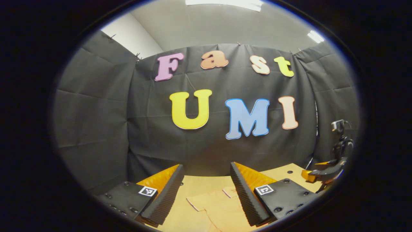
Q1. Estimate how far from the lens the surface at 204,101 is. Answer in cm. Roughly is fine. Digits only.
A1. 80

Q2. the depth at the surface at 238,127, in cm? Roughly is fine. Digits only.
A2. 74

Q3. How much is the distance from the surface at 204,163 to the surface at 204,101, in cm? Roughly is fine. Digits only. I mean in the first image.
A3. 57

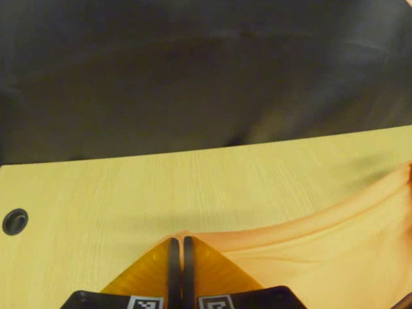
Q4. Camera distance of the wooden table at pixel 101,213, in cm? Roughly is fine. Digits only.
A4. 23

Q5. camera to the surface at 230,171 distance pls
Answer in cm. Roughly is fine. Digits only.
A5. 29

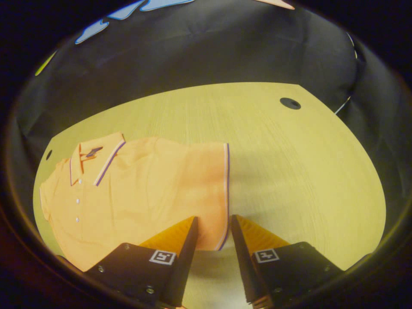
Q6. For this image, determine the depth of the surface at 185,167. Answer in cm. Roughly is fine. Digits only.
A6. 18

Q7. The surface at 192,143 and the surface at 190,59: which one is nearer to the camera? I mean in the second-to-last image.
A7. surface at 190,59

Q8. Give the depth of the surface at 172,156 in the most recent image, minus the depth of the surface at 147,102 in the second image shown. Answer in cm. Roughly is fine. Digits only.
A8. -7

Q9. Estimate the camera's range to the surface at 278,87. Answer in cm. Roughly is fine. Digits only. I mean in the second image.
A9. 28

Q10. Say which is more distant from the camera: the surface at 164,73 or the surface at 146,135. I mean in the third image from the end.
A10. surface at 164,73

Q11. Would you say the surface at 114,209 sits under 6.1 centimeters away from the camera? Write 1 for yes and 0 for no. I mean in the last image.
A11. 0

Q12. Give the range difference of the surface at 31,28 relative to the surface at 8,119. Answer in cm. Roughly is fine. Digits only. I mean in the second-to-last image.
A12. -8

